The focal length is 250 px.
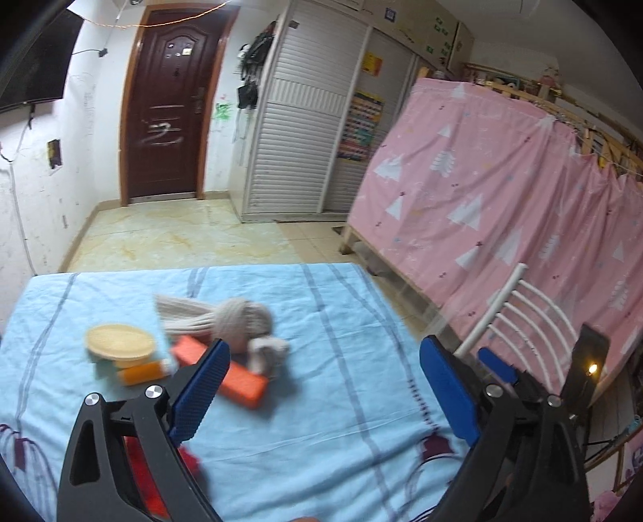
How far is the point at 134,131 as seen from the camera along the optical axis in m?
1.454

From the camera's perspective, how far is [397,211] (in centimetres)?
145.8

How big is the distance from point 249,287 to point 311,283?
0.087m

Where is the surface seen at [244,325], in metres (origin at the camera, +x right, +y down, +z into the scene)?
(-0.069, 0.046, 0.209)

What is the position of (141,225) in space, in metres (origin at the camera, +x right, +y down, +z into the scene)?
(-1.485, -0.391, 1.594)

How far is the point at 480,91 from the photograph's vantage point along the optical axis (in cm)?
93.5

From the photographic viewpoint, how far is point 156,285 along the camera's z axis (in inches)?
10.48

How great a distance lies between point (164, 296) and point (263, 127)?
5.707ft

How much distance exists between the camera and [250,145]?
1.612 m

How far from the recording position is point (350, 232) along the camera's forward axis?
6.064ft

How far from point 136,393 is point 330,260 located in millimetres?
1718

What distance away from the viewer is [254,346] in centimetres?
19.5

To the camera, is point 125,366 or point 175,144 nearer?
point 125,366

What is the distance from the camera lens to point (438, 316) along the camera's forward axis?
4.068 feet

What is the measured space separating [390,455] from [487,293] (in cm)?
114.8

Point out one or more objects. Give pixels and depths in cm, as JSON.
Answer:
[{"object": "small orange bottle", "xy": [141, 372], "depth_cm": 16.4}, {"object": "blue tablecloth", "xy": [322, 321], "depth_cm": 29.8}, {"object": "cream-lidded tub", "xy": [121, 341], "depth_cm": 15.9}, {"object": "orange box", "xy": [241, 380], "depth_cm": 18.6}, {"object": "pink curtain", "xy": [502, 193], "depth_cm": 96.7}]

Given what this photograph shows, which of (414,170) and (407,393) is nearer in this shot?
(407,393)

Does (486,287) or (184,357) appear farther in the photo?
(486,287)
